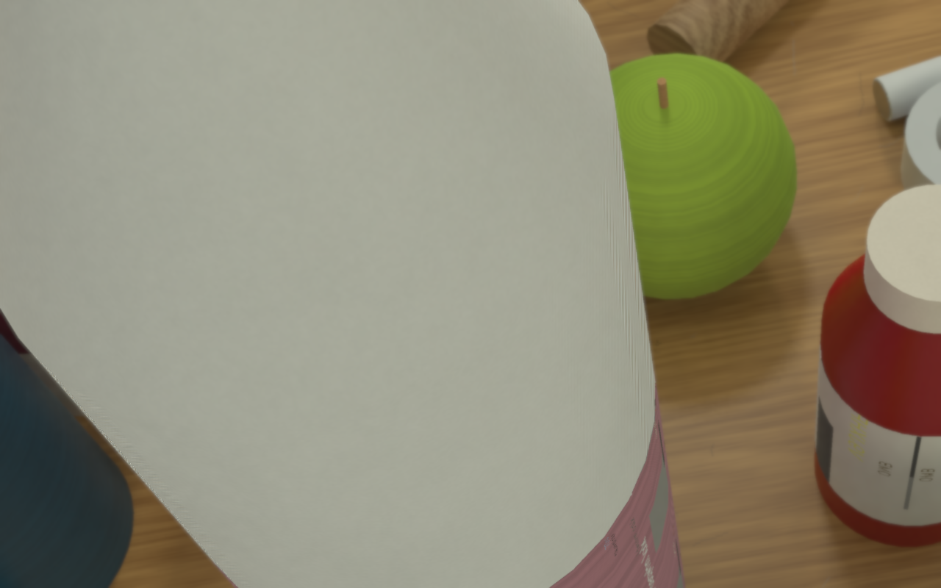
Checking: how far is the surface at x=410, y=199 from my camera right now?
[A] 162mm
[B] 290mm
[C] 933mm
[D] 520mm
A
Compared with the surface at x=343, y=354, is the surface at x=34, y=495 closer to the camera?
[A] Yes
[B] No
B
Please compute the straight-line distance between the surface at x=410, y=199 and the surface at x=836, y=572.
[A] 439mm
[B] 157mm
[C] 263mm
C
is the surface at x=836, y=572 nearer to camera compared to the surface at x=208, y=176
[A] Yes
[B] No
B
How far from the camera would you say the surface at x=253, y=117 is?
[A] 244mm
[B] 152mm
B
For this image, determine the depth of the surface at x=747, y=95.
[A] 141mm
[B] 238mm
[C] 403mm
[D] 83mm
C
